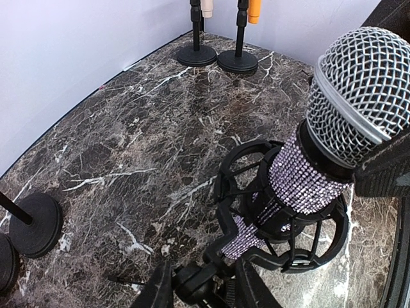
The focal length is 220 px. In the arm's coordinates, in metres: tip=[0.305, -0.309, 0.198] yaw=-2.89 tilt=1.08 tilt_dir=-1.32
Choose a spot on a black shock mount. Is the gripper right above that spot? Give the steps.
Black shock mount: pixel (225, 185)
Going straight down, the gripper lands at: (205, 290)
Gap right in the image ~ 0.013 m
Gap up in the image ~ 0.050 m
Image right, in the arm's axes = (cos(yaw), sin(yaw)) = (cos(-2.89), sin(-2.89)) = (-0.969, -0.249)
Image up, in the arm's axes = (-sin(yaw), cos(yaw)) = (0.249, -0.969)
Move = gap right * image right + gap up * image up = 0.013 * (-0.969, -0.249) + 0.050 * (0.249, -0.969) = (0.000, -0.052) m
Goal = tip + move = (0.305, -0.309) + (0.000, -0.052) = (0.305, -0.361) m
Length of the move = sqrt(0.000**2 + (-0.052)**2) = 0.052 m
Lined up (within 0.02 m)? 0.052 >= 0.02, so no
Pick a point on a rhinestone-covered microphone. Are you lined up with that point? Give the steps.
Rhinestone-covered microphone: pixel (306, 176)
Going straight down, the gripper lands at: (205, 290)
Gap right in the image ~ 0.043 m
Gap up in the image ~ 0.029 m
Image right, in the arm's axes = (cos(yaw), sin(yaw)) = (cos(-2.89), sin(-2.89)) = (-0.969, -0.249)
Image up, in the arm's axes = (-sin(yaw), cos(yaw)) = (0.249, -0.969)
Move = gap right * image right + gap up * image up = 0.043 * (-0.969, -0.249) + 0.029 * (0.249, -0.969) = (-0.034, -0.039) m
Goal = tip + move = (0.305, -0.309) + (-0.034, -0.039) = (0.271, -0.348) m
Length of the move = sqrt((-0.034)**2 + (-0.039)**2) = 0.052 m
Lined up (within 0.02 m)? 0.052 >= 0.02, so no
